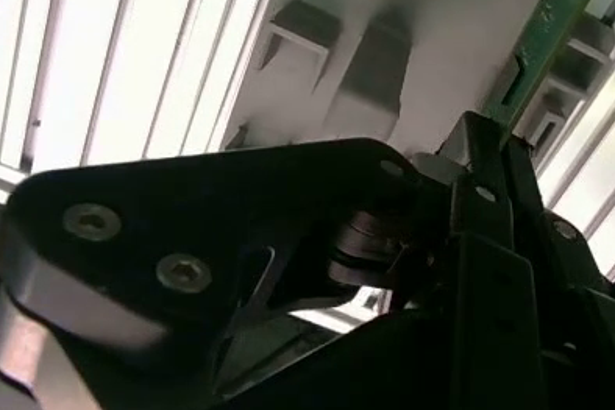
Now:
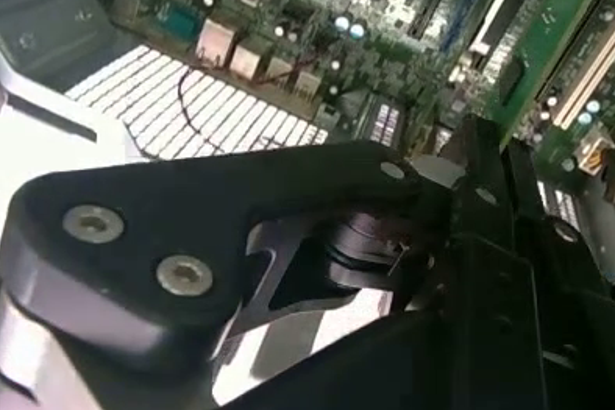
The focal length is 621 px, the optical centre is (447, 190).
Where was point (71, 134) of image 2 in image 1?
out of view
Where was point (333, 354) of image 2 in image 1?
on the gripper
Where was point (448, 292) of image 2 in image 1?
on the gripper
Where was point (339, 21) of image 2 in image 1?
out of view
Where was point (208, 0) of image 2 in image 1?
out of view
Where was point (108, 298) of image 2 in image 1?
on the gripper
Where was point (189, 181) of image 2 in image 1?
on the gripper
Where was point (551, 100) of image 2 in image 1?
out of view
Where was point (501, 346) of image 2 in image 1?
on the gripper
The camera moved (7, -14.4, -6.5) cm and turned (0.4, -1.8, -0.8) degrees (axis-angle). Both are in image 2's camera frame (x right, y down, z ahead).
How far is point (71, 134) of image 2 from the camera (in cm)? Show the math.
Match in image 1: out of view, so can't triangulate
Depth: about 25.4 cm
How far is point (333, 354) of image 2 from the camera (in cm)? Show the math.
Match in image 1: it moves with the camera, so can't triangulate
Depth: about 7.8 cm
